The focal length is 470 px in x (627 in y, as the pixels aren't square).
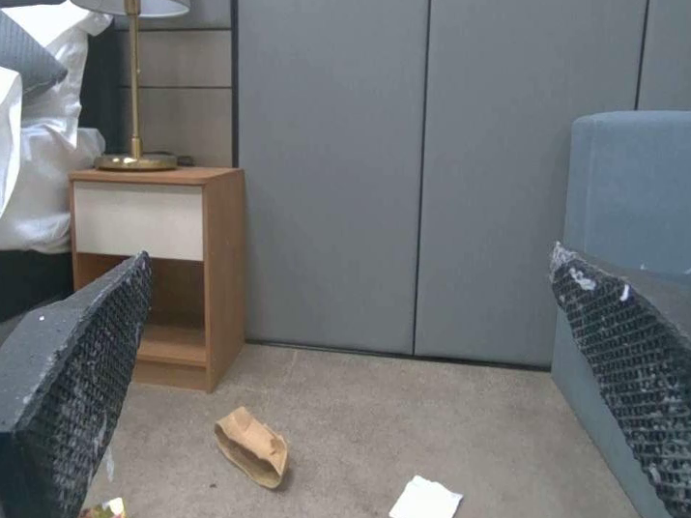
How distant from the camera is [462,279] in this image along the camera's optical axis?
4.513 feet

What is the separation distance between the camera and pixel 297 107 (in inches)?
52.83

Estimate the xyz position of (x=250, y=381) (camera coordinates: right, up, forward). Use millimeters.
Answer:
(-260, -250, 1263)

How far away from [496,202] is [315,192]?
506 millimetres

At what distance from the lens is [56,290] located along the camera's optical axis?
117.1cm

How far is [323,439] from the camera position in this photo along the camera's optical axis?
41.84 inches

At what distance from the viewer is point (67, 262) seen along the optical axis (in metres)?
1.20

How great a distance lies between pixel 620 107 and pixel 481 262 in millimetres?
458

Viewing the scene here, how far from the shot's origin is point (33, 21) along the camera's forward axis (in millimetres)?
1264

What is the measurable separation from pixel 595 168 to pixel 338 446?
760 mm

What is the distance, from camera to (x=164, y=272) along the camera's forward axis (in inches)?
57.02

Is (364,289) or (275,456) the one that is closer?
(275,456)

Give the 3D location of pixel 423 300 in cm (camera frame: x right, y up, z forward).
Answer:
(22.6, -9.0, 139.7)

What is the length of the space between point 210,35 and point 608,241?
112.7 centimetres

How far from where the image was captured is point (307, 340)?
57.06 inches

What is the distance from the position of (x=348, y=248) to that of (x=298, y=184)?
0.21 metres

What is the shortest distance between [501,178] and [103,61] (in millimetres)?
1171

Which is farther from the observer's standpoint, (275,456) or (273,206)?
(273,206)

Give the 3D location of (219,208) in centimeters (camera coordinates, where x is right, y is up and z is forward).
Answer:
(-32.7, 9.9, 119.4)

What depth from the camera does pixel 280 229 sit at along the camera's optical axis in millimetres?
1398
